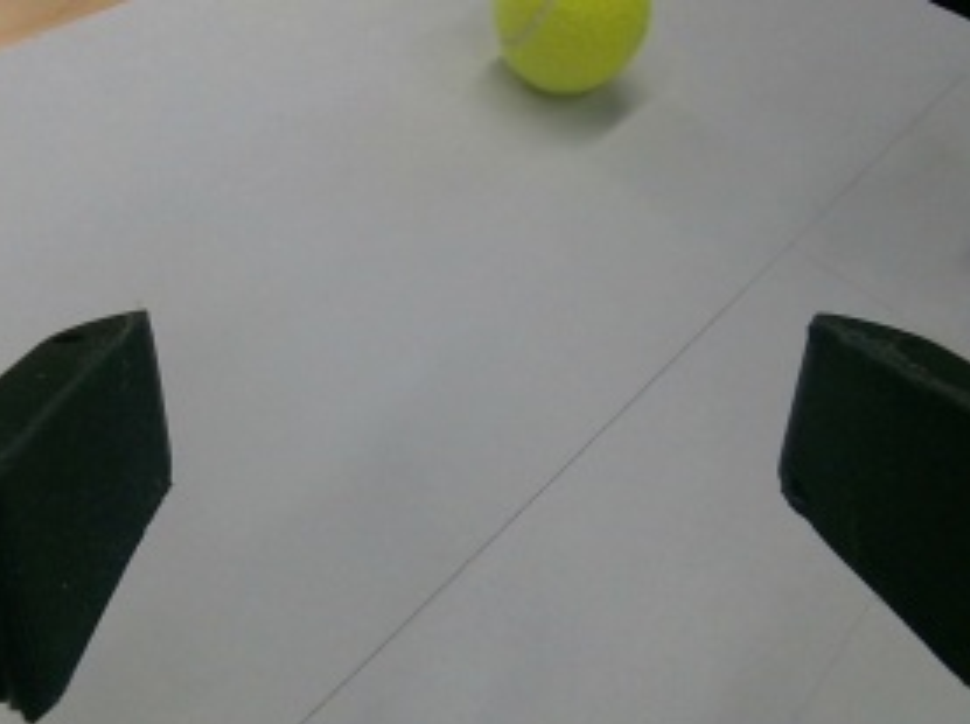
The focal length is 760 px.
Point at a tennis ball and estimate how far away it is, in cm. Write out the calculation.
Pixel: (572, 36)
Edges: (502, 47), (639, 47)
Apparent size = 639 - 502 = 137 px
True size ≈ 5.7 cm
Distance from the camera = focal length * true size / apparent size = 760 * 5.7 / 137 = 31.6 cm
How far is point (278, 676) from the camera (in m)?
0.193
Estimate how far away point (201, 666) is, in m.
0.192
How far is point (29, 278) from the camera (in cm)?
25.7
